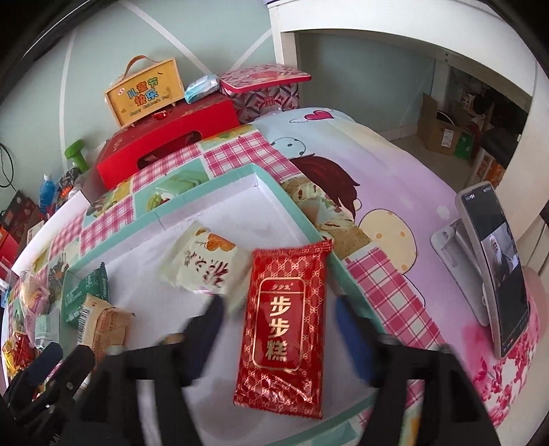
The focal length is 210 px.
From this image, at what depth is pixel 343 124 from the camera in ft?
1.00

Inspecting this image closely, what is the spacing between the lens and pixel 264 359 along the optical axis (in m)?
0.10

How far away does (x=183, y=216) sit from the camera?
0.22 metres

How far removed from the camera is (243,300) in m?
0.15

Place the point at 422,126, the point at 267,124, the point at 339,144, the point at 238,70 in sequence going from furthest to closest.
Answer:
the point at 422,126
the point at 238,70
the point at 267,124
the point at 339,144

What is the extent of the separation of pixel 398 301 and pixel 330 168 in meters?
0.17

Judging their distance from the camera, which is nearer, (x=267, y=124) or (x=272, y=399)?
(x=272, y=399)

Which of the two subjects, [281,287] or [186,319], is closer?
[281,287]

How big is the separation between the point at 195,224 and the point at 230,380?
148mm

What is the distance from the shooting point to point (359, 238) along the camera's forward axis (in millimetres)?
177

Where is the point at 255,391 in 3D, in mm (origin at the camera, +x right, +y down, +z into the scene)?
(-12, 79, 92)

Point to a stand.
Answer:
(462, 274)

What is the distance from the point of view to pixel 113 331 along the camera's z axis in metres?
0.13

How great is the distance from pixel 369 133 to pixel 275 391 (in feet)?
1.16

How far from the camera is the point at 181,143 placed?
0.38 metres

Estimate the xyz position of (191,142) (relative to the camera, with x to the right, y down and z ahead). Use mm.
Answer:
(-185, -214, 389)

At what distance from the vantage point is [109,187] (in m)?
0.34

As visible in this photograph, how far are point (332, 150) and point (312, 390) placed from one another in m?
0.27
